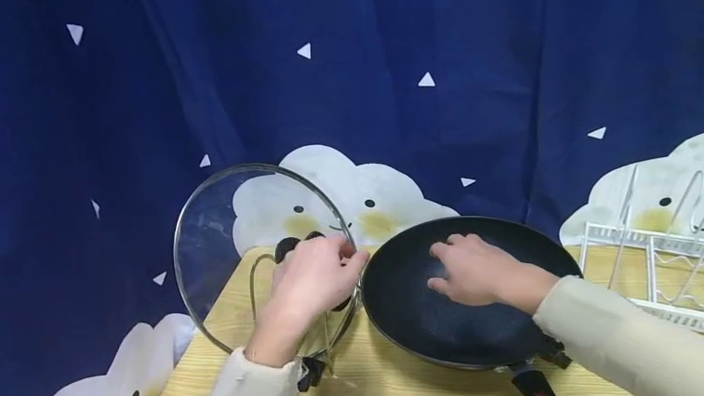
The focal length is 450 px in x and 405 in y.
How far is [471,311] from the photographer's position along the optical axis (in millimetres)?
628

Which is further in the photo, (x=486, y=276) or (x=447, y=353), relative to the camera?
(x=447, y=353)

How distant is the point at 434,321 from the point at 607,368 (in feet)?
1.076

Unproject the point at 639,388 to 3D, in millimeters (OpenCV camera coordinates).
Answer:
(218, 160, 311)

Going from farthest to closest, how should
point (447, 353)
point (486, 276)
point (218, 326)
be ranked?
1. point (218, 326)
2. point (447, 353)
3. point (486, 276)

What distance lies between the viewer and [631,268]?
67.0 cm

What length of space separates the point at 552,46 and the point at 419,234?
1.192ft

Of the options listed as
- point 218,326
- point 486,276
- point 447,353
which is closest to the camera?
point 486,276

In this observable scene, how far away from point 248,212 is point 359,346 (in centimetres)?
35.2

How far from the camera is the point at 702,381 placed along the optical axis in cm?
27.6

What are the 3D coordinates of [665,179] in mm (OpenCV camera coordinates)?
(488, -32, 655)

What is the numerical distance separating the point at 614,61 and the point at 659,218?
0.318m

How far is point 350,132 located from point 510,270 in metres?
0.395

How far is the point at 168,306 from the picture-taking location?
2.233 ft

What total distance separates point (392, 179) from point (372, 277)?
18.4 cm

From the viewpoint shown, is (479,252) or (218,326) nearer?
(479,252)

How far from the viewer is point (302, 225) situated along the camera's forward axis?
0.852 metres

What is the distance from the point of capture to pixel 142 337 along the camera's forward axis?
58.0 centimetres

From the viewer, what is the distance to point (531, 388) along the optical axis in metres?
0.442

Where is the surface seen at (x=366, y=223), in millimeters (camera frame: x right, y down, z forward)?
(27, 52, 815)

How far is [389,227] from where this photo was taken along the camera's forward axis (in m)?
0.802

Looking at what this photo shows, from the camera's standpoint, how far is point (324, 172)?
2.495 ft
